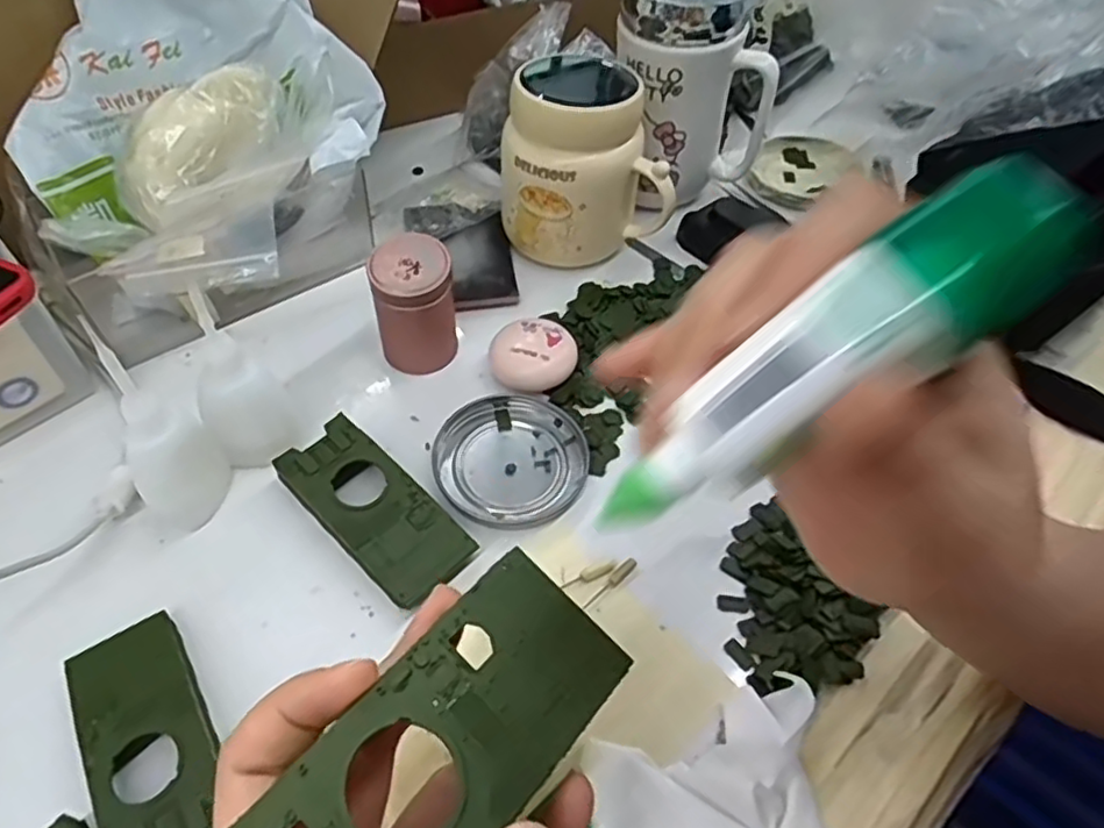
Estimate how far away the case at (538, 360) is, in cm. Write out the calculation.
Edges: (487, 355), (578, 355)
Real size ≈ 5.1 cm
Size in pixels = 578 − 487 = 91 px
Focal length ≈ 720 px
Distance from the camera = focal length × real size ÷ size in pixels = 720 × 5.1 ÷ 91 = 40.4 cm
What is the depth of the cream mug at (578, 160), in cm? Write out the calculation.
Edges: (587, 55), (587, 267)
Real size ≈ 13.0 cm
Size in pixels = 267 − 55 = 212 px
Distance from the camera = focal length × real size ÷ size in pixels = 720 × 13.0 ÷ 212 = 44.2 cm
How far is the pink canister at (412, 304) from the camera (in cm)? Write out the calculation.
Edges: (401, 233), (431, 373)
Real size ≈ 8.0 cm
Size in pixels = √((431 − 401)² + (373 − 233)²) = 143 px
Distance from the camera = focal length × real size ÷ size in pixels = 720 × 8.0 ÷ 143 = 40.3 cm
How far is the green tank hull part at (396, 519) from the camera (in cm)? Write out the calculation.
Edges: (313, 443), (444, 583)
Real size ≈ 9.5 cm
Size in pixels = √((444 − 313)² + (583 − 443)²) = 192 px
Distance from the camera = focal length × real size ÷ size in pixels = 720 × 9.5 ÷ 192 = 35.6 cm
